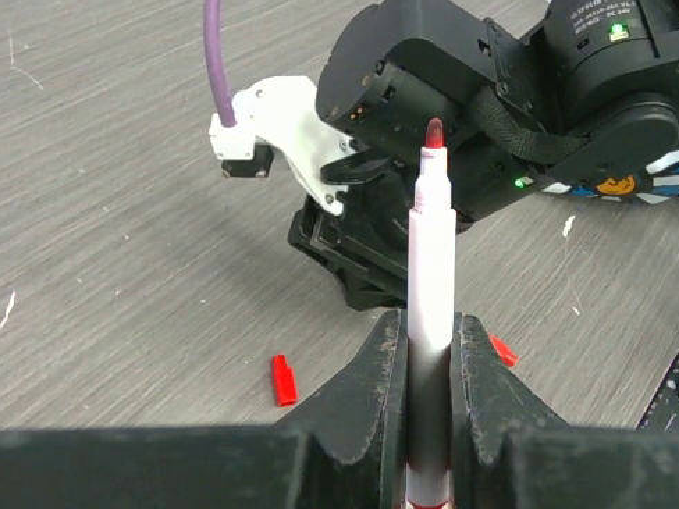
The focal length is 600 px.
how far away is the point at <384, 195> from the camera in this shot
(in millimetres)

328 millimetres

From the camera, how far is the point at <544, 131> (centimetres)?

24.7 centimetres

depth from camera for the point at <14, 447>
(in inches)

1.5 inches

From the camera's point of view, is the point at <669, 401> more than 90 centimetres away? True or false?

False

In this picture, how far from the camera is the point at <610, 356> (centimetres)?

48.5 centimetres

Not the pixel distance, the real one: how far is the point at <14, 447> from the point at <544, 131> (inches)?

9.6 inches

